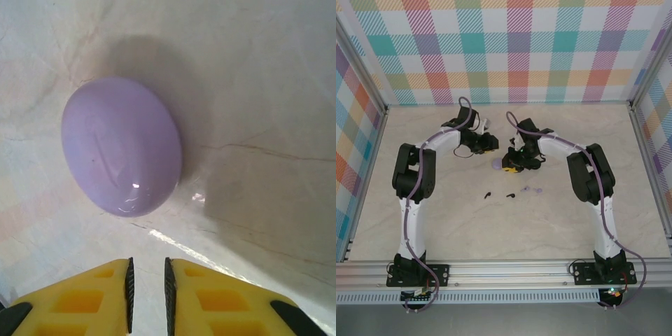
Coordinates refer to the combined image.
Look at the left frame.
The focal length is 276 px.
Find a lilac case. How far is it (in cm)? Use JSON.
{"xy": [121, 156], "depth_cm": 8.2}
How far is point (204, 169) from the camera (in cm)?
9.0
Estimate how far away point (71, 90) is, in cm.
12.1
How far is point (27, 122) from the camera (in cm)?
16.0
